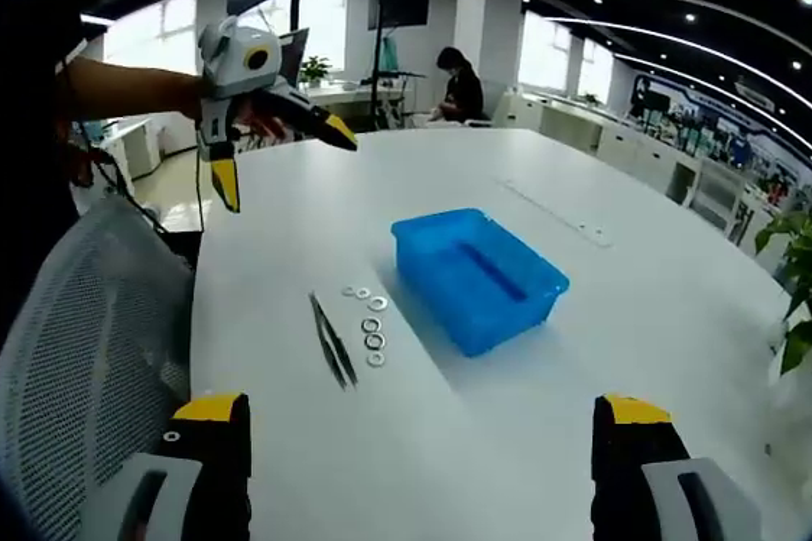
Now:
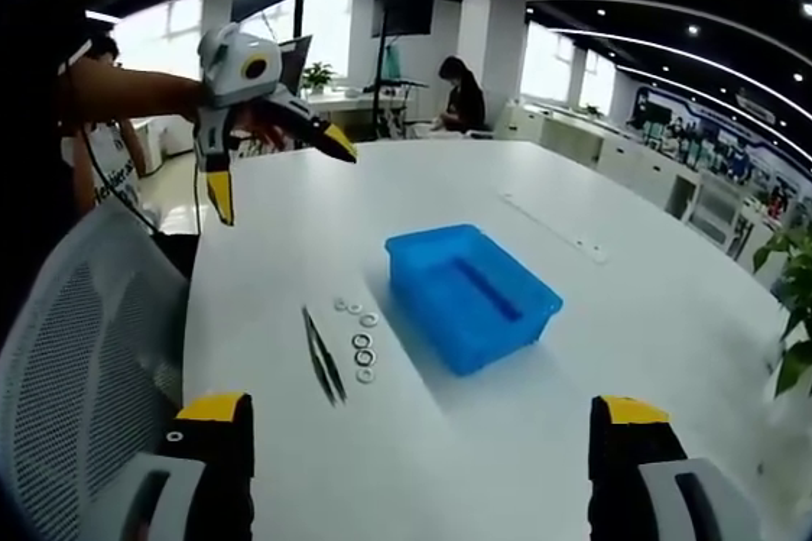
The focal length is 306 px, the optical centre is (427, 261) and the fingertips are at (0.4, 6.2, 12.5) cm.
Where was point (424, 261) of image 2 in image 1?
[430, 245]
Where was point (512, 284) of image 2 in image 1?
[518, 266]
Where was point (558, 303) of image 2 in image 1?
[565, 283]
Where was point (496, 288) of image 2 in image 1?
[503, 270]
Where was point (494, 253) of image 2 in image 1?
[501, 237]
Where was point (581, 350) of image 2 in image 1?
[588, 331]
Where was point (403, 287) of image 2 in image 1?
[411, 270]
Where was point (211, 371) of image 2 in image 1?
[218, 362]
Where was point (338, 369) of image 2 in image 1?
[348, 353]
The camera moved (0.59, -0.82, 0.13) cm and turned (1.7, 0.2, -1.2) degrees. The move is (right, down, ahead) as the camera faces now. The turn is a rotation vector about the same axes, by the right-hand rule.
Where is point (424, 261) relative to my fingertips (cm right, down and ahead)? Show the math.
Match in image 1: (430, 245)
Lens distortion: small
With the camera's turn undone = (430, 245) rotated by (-1.7, -0.2, 1.2) degrees = (429, 254)
Shift in y = 254 - 261 = -7 px, too small to triangulate
Estimated depth ≈ 37.6 cm
Right of the camera = (x - centre x) × depth / focal length = (424 - 427) × 37.6 / 306 = -0.4 cm
Down from the camera = (y - centre y) × depth / focal length = (261 - 261) × 37.6 / 306 = 0.0 cm
Offset = (right, down, depth) - fingertips = (-0.4, 0.0, 37.6) - (0.4, 6.2, 12.5) = (-0.8, -6.2, 25.1) cm
Between the fingers? no
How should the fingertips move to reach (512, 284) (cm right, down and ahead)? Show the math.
Match in image 1: (518, 266)
Lens distortion: small
With the camera's turn undone = (518, 266) rotated by (-1.7, -0.2, 1.2) degrees = (517, 277)
Shift in y = 277 - 284 = -7 px, too small to triangulate
Estimated depth ≈ 33.3 cm
Right of the camera ≈ 9.5 cm
Down from the camera ≈ 2.5 cm
Offset = (right, down, depth) - fingertips = (9.5, 2.5, 33.3) - (0.4, 6.2, 12.5) = (9.1, -3.7, 20.8) cm
Between the fingers? no
